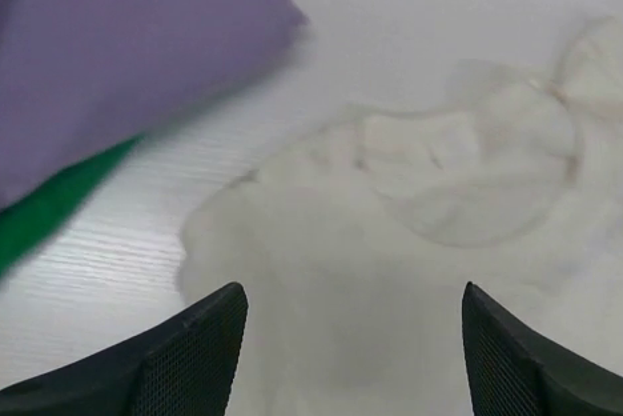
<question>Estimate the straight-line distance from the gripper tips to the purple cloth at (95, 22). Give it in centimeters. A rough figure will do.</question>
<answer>The distance separating the purple cloth at (95, 22) from the fingertips is 21 cm.</answer>
